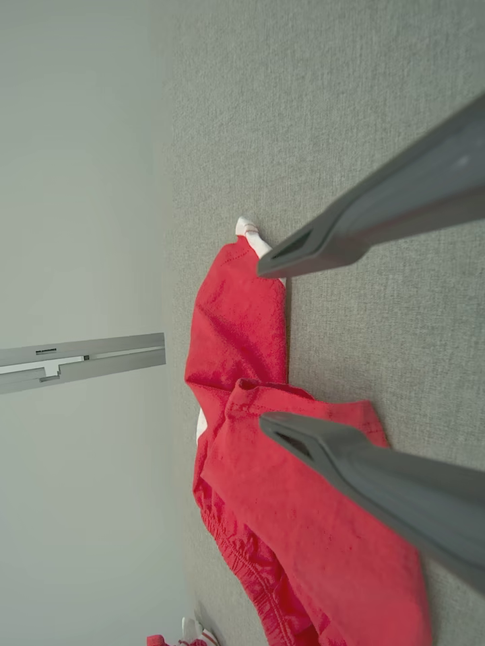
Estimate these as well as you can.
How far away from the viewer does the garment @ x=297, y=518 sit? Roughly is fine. 187 millimetres
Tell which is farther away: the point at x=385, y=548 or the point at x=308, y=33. The point at x=308, y=33
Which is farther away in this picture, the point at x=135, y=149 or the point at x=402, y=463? The point at x=135, y=149
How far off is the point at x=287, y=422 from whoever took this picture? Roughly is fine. 96 millimetres
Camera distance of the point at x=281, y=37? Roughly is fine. 230 millimetres
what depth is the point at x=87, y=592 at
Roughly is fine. 706 millimetres
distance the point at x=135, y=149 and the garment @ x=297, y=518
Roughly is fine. 715 millimetres
